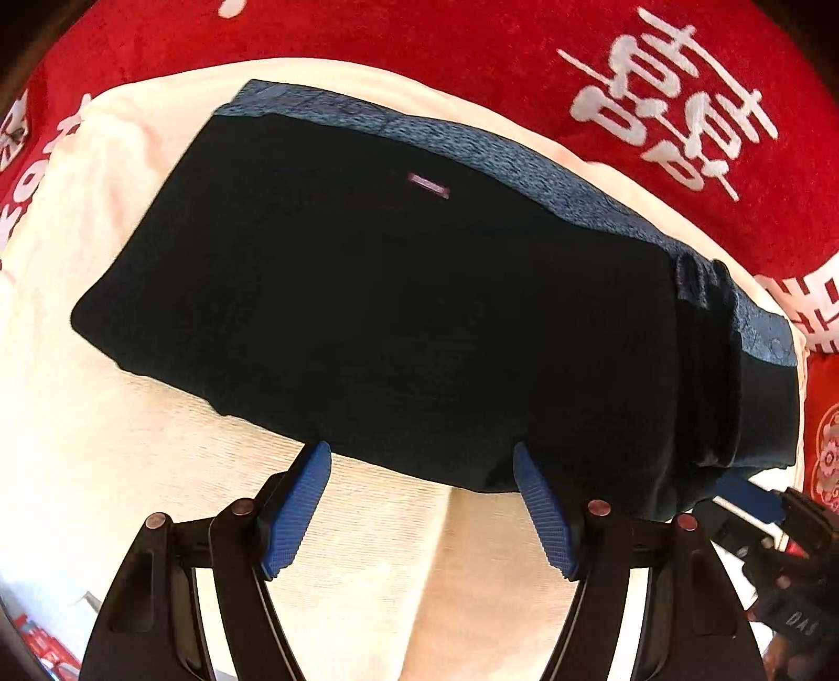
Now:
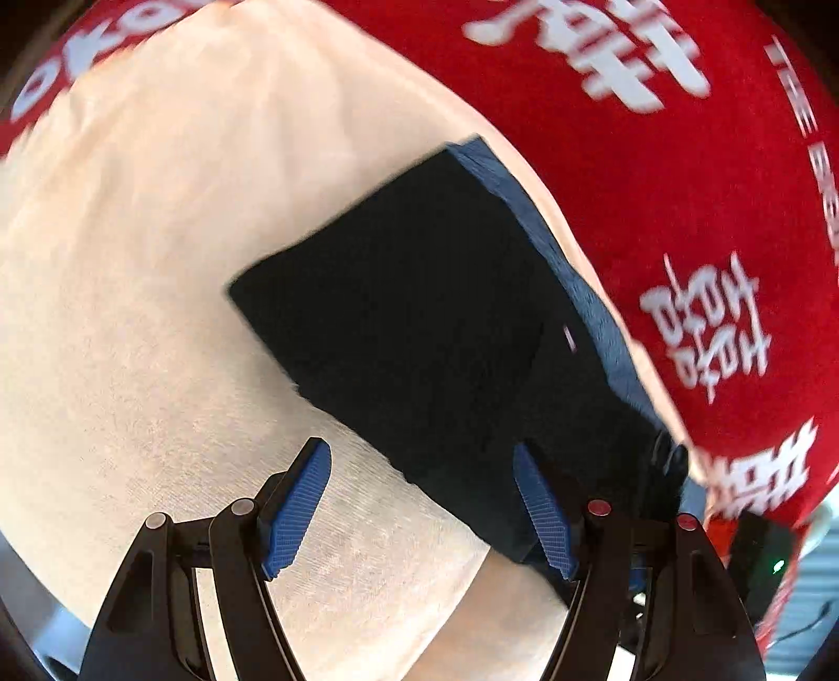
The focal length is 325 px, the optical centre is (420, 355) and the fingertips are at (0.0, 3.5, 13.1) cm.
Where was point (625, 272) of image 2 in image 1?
[526, 91]
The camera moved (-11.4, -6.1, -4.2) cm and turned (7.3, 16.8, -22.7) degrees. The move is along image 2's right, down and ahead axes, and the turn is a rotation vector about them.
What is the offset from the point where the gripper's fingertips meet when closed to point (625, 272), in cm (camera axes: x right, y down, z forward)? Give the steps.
Same point in image 1: (526, 91)
Lens distortion: noticeable, but triangulation still works here
Without the rotation = (526, 91) rotated by (-7.3, -16.8, 22.7) degrees = (496, 204)
Parallax in x = 496 - 625 = -129 px
Pixels from centre = 496 - 420 = 76 px
Depth = (focal length * move right - pixels from centre * move ahead) / parallax = (325 * (-11.4) - 76 * (-4.2)) / (-129) = (-3705 - (-319.2)) / (-129) = -3385.8 / (-129) = 26.2 cm
Right of the camera ≈ 19.8 cm
Down from the camera ≈ -8.0 cm
From the fingertips = (right, down, depth) - fingertips = (19.8, -8.0, 26.2) - (0.0, 3.5, 13.1) = (19.8, -11.5, 13.1) cm
Between the fingers? no
